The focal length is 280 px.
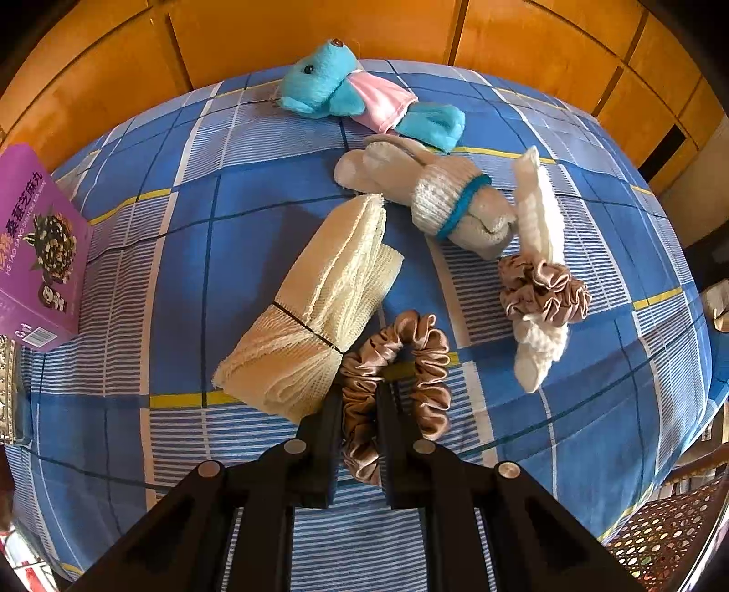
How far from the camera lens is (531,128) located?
196 millimetres

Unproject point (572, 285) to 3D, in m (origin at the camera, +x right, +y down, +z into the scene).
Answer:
(0.088, -0.013, 0.089)

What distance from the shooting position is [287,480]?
0.062 meters

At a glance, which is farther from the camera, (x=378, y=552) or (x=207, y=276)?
(x=207, y=276)

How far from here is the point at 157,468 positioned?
9.5 centimetres

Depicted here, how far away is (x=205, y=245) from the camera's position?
0.134 m

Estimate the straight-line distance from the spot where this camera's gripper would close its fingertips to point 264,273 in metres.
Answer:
0.075

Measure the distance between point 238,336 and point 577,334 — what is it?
0.184 meters

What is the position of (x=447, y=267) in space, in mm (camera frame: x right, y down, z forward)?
(45, -25, 136)

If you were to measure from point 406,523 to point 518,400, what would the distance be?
7.7 cm

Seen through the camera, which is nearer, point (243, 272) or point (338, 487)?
point (338, 487)

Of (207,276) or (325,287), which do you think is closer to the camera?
(325,287)

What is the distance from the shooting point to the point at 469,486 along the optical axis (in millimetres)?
62

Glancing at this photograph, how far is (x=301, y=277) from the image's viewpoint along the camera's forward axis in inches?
4.42

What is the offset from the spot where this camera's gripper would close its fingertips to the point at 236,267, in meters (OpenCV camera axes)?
(-0.064, -0.061, 0.002)

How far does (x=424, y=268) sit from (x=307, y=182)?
0.283ft

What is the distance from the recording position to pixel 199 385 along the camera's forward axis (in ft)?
0.365

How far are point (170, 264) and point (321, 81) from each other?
0.153 metres

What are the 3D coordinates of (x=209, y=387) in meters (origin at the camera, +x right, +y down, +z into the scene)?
(-0.069, 0.033, 0.111)

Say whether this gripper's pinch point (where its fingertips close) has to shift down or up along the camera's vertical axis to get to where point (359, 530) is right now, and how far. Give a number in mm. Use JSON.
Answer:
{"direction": "down", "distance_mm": 56}

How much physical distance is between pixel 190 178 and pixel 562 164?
316mm

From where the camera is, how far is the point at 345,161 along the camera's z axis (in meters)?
0.145

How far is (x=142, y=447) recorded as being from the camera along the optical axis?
98mm

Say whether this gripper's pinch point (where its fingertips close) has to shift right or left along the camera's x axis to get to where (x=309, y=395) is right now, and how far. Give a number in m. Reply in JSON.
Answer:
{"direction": "left", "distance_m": 0.020}

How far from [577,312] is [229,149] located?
0.767 feet

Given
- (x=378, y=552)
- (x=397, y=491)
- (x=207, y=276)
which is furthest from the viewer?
(x=207, y=276)

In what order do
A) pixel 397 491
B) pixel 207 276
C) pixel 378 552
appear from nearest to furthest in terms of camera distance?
pixel 397 491, pixel 378 552, pixel 207 276
